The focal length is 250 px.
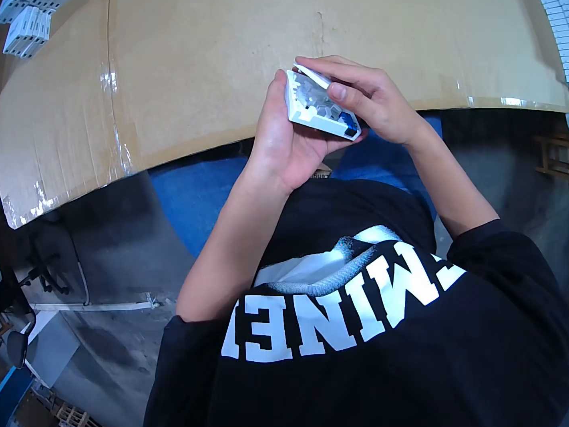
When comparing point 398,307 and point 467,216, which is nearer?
point 398,307

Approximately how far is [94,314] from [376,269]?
2.016 m

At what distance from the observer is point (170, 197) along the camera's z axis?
0.417m

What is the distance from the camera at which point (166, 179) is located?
1.356 feet

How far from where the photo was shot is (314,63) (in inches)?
9.45

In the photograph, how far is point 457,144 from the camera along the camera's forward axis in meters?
1.097

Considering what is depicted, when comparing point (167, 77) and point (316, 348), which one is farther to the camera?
point (167, 77)

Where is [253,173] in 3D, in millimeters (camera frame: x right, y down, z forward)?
(-31, -41, 248)

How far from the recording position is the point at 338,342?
24.0 cm

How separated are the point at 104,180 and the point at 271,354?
39.3 cm

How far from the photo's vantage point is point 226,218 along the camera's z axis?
10.79 inches

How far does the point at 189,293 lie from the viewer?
0.299 m

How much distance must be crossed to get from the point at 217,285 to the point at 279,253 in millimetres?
104

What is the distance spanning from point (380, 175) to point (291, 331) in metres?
0.281

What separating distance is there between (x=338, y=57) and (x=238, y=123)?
0.550 feet

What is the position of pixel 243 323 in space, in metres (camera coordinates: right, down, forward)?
(-0.048, 0.128, 0.263)

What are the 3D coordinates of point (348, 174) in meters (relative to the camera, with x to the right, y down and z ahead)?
(0.114, -0.069, 0.427)

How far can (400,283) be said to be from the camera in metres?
0.240

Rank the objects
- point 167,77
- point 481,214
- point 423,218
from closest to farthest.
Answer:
1. point 481,214
2. point 167,77
3. point 423,218

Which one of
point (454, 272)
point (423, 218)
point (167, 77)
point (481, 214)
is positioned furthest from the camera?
point (423, 218)

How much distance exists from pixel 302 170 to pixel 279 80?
10.9cm

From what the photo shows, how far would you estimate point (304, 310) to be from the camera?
27.1cm

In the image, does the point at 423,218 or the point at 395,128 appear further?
the point at 423,218
